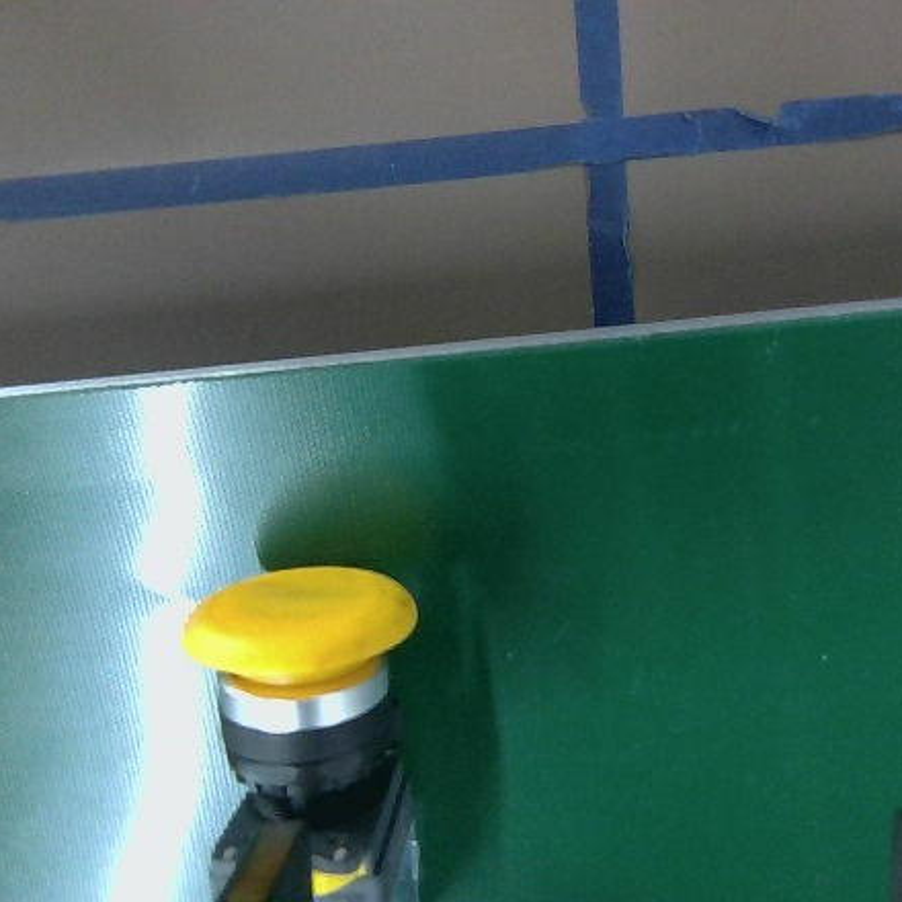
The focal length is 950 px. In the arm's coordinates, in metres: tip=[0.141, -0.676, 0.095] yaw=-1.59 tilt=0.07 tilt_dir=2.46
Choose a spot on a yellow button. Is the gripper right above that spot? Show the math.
Yellow button: pixel (304, 626)
Spot straight below the gripper: (593, 771)
Error right in the picture ≈ -0.048 m
Error up in the picture ≈ 0.037 m
Picture right, in the arm's axes = (cos(yaw), sin(yaw)) = (cos(-1.59), sin(-1.59)) = (-0.019, -1.000)
Picture up, in the arm's axes = (-sin(yaw), cos(yaw)) = (1.000, -0.019)
Move = error right × picture right + error up × picture up = -0.048 × (-0.019, -1.000) + 0.037 × (1.000, -0.019) = (0.038, 0.047) m
New position = tip + move = (0.141, -0.676) + (0.038, 0.047) = (0.179, -0.629) m
Distance to move = √(0.038² + 0.047²) = 0.060 m
Lined up (within 0.02 m)? 0.060 ≥ 0.02, so no
